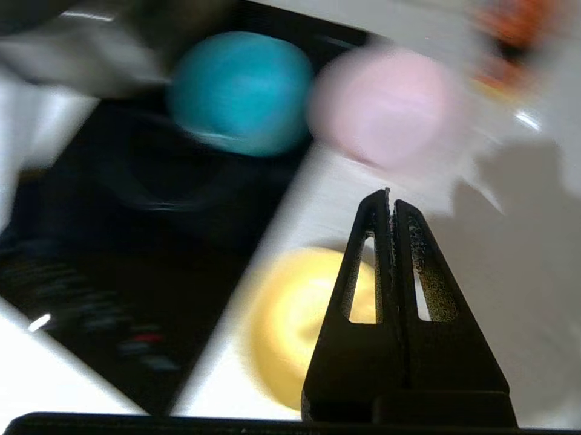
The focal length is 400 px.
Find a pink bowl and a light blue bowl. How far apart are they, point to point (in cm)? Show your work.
Pink bowl: at (381, 109), depth ≈ 39.9 cm
Light blue bowl: at (239, 91), depth ≈ 40.1 cm
Gap across the image ≈ 14.6 cm
Depth gap = 40.1 - 39.9 = 0.2 cm
Total distance = √(gap across the image² + depth gap²) = √(14.6² + 0.2²) = 14.6 cm
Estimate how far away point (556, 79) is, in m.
0.379
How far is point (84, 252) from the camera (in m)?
0.394
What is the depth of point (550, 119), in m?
0.367
